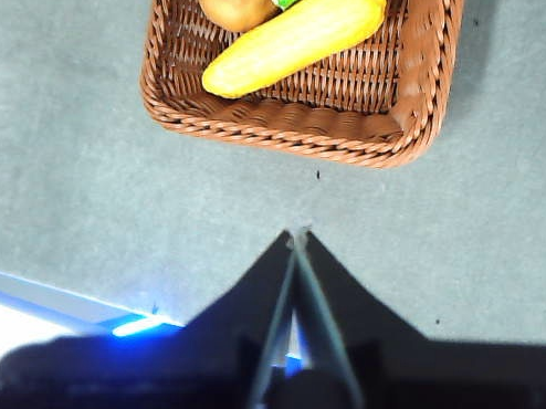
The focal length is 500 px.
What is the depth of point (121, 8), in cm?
40.3
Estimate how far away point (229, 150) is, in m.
0.375
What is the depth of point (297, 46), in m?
0.313
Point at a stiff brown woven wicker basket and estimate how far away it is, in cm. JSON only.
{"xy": [368, 106], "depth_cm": 34.4}
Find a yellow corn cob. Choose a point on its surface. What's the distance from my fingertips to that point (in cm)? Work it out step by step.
Where the fingertips would meet: pixel (302, 240), depth ≈ 13.4 cm
Yellow corn cob: pixel (342, 13), depth ≈ 30.3 cm
Forward = object depth − fingertip depth = 30.3 − 13.4 = 16.9 cm
Right of the fingertips ≈ 2.4 cm
Down from the fingertips ≈ -10.5 cm
Straight-line distance = √(forward² + right² + down²) = √(16.9² + 2.4² + (-10.5)²) = 20.0 cm
